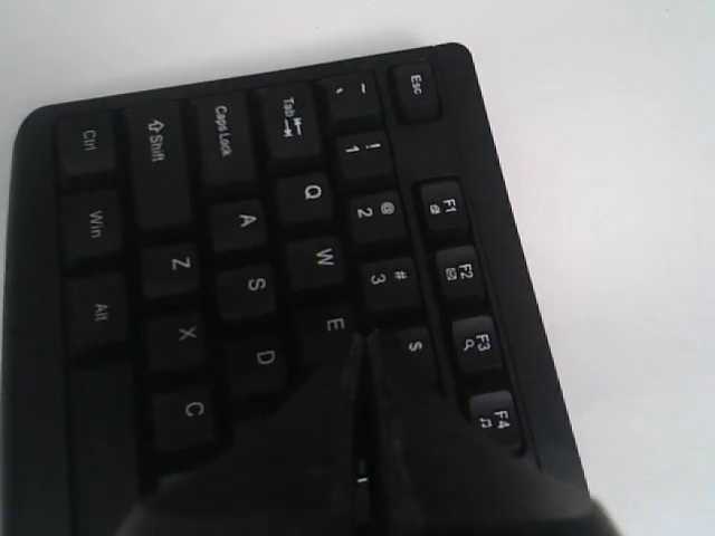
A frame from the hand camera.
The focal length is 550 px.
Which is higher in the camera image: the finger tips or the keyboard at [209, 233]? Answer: the keyboard at [209, 233]
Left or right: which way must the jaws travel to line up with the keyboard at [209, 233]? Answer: left
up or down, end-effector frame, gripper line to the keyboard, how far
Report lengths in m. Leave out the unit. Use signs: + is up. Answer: 0.024
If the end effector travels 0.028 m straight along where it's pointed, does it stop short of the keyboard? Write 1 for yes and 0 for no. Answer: 1
